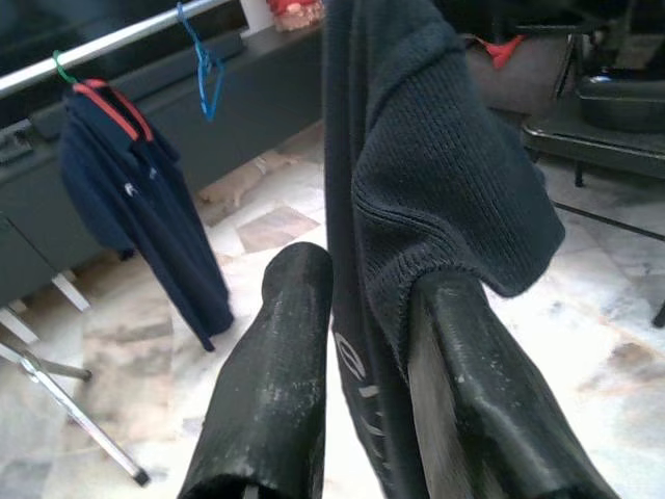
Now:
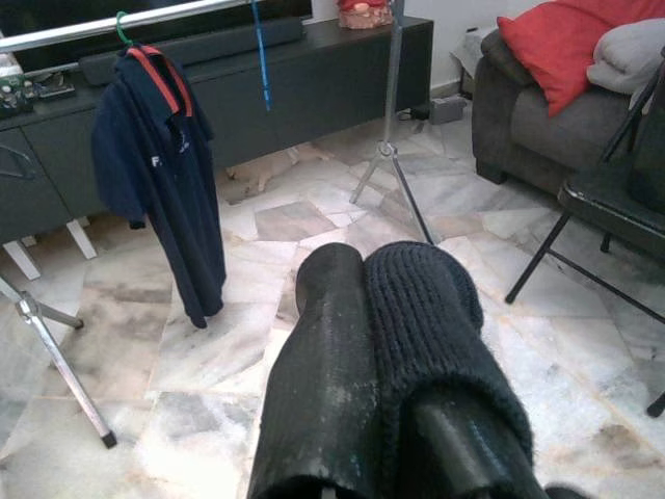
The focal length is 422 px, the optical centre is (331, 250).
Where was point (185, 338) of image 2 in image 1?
[194, 363]
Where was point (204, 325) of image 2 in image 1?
[210, 347]
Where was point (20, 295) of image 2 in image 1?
[20, 355]
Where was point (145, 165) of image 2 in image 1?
[120, 195]
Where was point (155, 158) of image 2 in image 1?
[128, 185]
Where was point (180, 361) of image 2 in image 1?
[194, 386]
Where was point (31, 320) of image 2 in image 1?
[37, 377]
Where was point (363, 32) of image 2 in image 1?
[301, 31]
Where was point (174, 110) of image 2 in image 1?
[133, 137]
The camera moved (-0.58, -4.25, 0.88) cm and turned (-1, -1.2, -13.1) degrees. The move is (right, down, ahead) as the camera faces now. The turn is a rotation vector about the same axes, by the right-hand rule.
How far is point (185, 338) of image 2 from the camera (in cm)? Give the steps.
In image 1: (194, 363)
Lens distortion: small
Without the rotation = (194, 363) rotated by (1, 1.2, 13.1) degrees = (183, 322)
Parallax in y = 322 − 338 = -16 px
Pixels from centre = 322 − 250 = 72 px
Depth = (focal length × move down − pixels from centre × move ahead) ÷ parallax = (422 × (-4.25) − 72 × 0.88) ÷ (-16) = (-1793.5 − 63.36) ÷ (-16) = -1856.86 ÷ (-16) = 116.1 cm
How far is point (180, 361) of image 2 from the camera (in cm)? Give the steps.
In image 1: (194, 386)
Lens distortion: small
Without the rotation = (194, 386) rotated by (1, 1.2, 13.1) degrees = (178, 344)
Parallax in y = 344 − 361 = -17 px
Pixels from centre = 344 − 250 = 94 px
Depth = (focal length × move down − pixels from centre × move ahead) ÷ parallax = (422 × (-4.25) − 94 × 0.88) ÷ (-17) = (-1793.5 − 82.72) ÷ (-17) = -1876.22 ÷ (-17) = 110.4 cm
